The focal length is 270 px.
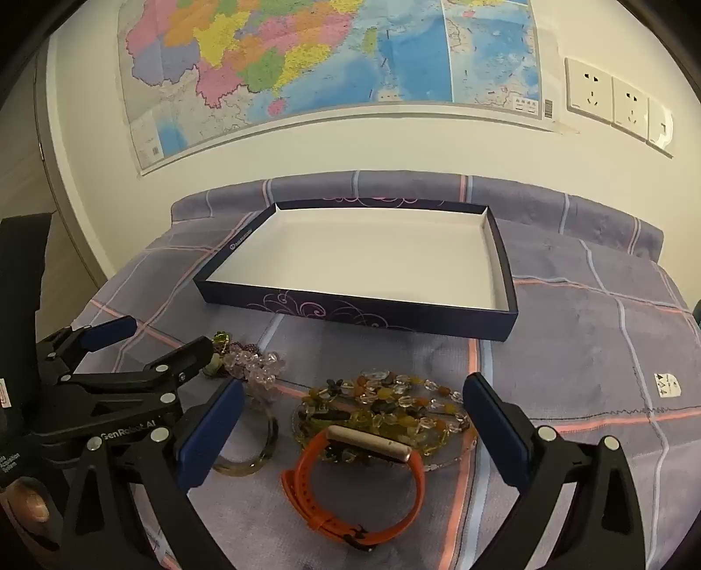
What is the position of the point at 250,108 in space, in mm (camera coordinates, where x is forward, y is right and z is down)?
(356, -178, -342)

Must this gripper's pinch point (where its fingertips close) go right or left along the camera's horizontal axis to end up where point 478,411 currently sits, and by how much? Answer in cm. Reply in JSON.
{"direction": "right", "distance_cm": 4.9}

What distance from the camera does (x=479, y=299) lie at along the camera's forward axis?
0.216 metres

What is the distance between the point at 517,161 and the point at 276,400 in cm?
42.5

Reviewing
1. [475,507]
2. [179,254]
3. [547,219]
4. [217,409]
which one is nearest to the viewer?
[217,409]

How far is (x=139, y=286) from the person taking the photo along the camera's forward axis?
31.2 centimetres

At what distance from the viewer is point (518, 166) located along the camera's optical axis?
0.304 metres

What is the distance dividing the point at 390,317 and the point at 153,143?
2.316 feet

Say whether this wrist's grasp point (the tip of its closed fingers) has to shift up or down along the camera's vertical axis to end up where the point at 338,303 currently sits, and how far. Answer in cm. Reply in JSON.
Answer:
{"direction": "up", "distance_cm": 3.6}

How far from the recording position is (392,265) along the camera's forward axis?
0.864 ft

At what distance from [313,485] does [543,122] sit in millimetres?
479

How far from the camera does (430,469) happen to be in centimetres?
12.4

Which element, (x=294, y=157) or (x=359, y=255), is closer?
(x=359, y=255)

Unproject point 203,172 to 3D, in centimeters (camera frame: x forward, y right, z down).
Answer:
(47.4, -32.7, -28.6)

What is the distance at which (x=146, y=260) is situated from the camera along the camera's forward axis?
1.204ft

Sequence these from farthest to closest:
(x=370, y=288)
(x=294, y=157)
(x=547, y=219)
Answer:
(x=294, y=157) > (x=547, y=219) > (x=370, y=288)

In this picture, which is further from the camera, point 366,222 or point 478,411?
point 366,222

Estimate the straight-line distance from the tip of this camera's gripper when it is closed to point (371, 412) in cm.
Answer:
3.3

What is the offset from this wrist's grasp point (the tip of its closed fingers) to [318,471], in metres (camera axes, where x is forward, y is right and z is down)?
(0.004, -0.020, 0.061)

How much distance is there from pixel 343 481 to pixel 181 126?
2.187ft

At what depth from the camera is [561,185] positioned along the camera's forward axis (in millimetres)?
290

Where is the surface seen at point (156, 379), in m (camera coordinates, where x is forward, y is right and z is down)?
(0.098, -0.091, 0.036)

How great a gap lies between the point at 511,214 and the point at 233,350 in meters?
0.398

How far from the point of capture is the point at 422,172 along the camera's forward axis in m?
0.359

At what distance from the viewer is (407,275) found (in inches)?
9.85

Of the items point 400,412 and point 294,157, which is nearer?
point 400,412

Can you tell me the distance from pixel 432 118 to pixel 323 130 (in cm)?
17.1
